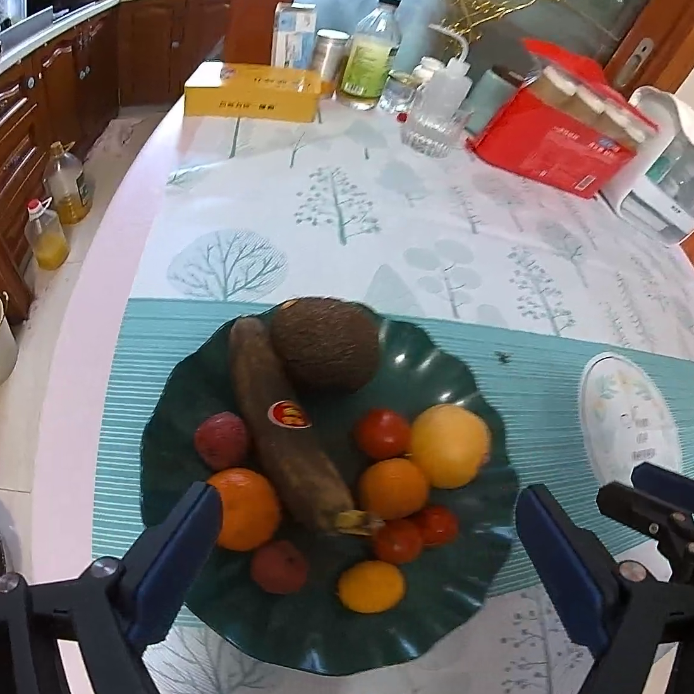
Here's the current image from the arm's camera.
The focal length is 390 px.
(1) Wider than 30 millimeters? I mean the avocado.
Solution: Yes.
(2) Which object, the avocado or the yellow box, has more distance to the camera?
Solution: yellow box
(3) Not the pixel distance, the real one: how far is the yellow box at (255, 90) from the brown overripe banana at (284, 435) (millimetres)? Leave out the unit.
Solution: 446
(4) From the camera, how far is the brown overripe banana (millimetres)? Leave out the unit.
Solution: 208
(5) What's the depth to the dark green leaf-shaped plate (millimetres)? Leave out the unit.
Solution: 282
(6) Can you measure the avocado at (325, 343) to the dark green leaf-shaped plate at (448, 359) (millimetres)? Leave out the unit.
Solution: 103
